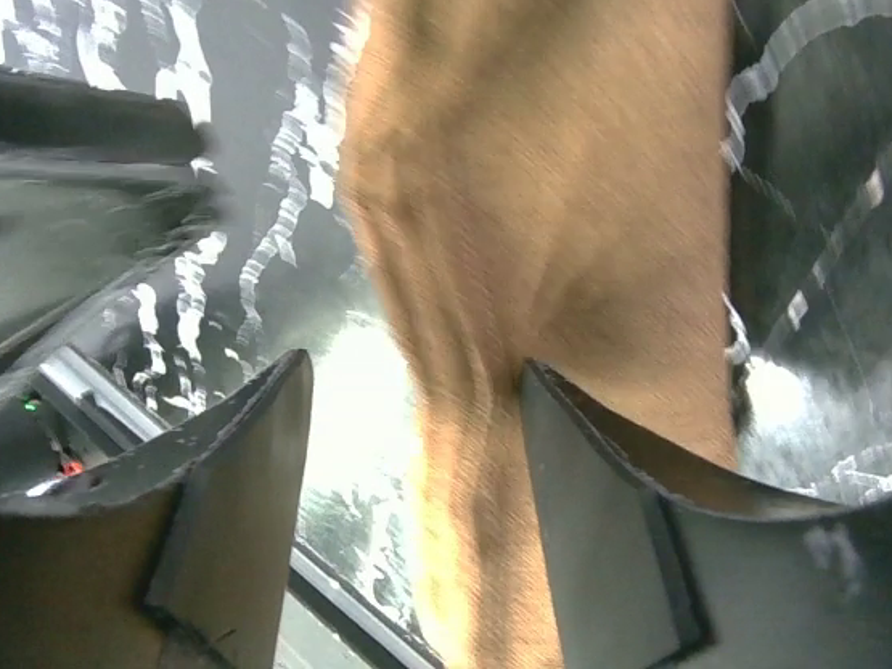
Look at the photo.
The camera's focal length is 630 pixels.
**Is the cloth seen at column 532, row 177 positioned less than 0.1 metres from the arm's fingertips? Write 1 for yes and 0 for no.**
1

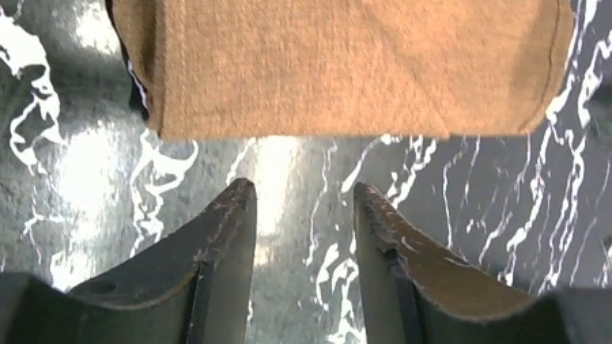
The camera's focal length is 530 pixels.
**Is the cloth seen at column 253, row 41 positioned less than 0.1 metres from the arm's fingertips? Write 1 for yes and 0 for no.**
1

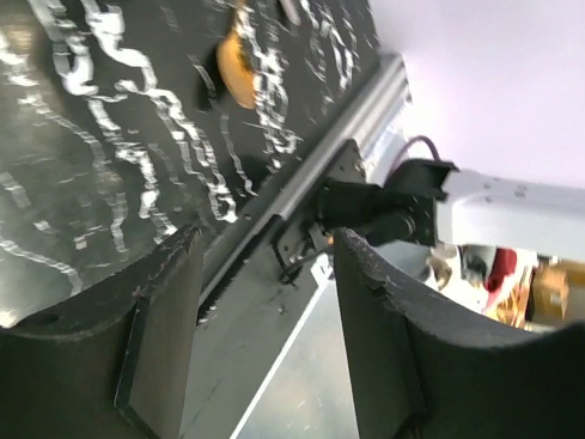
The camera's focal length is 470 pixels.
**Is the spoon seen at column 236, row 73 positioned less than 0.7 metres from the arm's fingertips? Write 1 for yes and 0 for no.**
1

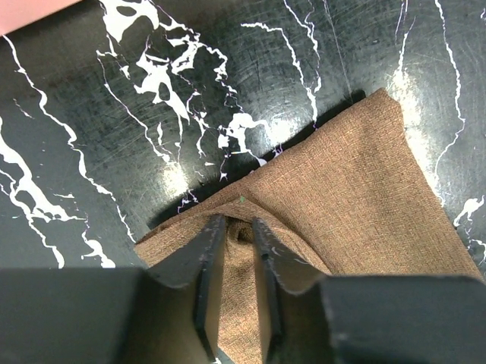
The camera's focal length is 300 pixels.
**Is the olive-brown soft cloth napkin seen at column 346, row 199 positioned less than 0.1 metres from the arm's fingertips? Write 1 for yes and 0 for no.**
1

